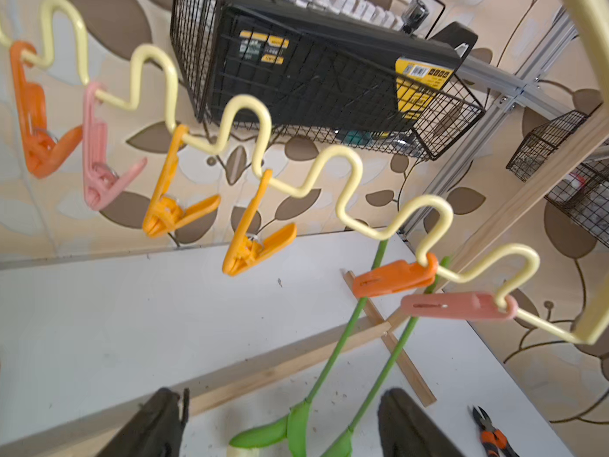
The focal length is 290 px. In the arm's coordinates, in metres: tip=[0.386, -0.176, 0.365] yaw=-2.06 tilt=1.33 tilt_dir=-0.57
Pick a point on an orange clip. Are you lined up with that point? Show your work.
Orange clip: pixel (395, 277)
Where the gripper would land if lowered straight down: below the image
Gap right in the image ≈ 0.076 m
Gap up in the image ≈ 0.079 m
Image right, in the arm's axes = (cos(yaw), sin(yaw)) = (cos(-2.06), sin(-2.06)) = (-0.470, -0.883)
Image up, in the arm's axes = (-sin(yaw), cos(yaw)) = (0.883, -0.470)
Move = gap right * image right + gap up * image up = 0.076 * (-0.470, -0.883) + 0.079 * (0.883, -0.470) = (0.034, -0.104) m
New position = tip + move = (0.386, -0.176) + (0.034, -0.104) = (0.420, -0.280) m
Distance to move = sqrt(0.034^2 + (-0.104)^2) = 0.109 m
Lined up (within 0.02 m)? 0.109 >= 0.02, so no
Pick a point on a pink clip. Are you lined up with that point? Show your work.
Pink clip: pixel (453, 305)
Where the gripper would land if lowered straight down: below the image
Gap right in the image ≈ 0.118 m
Gap up in the image ≈ 0.073 m
Image right, in the arm's axes = (cos(yaw), sin(yaw)) = (cos(-2.06), sin(-2.06)) = (-0.470, -0.883)
Image up, in the arm's axes = (-sin(yaw), cos(yaw)) = (0.883, -0.470)
Move = gap right * image right + gap up * image up = 0.118 * (-0.470, -0.883) + 0.073 * (0.883, -0.470) = (0.009, -0.139) m
New position = tip + move = (0.386, -0.176) + (0.009, -0.139) = (0.395, -0.315) m
Distance to move = sqrt(0.009^2 + (-0.139)^2) = 0.139 m
Lined up (within 0.02 m)? 0.139 >= 0.02, so no
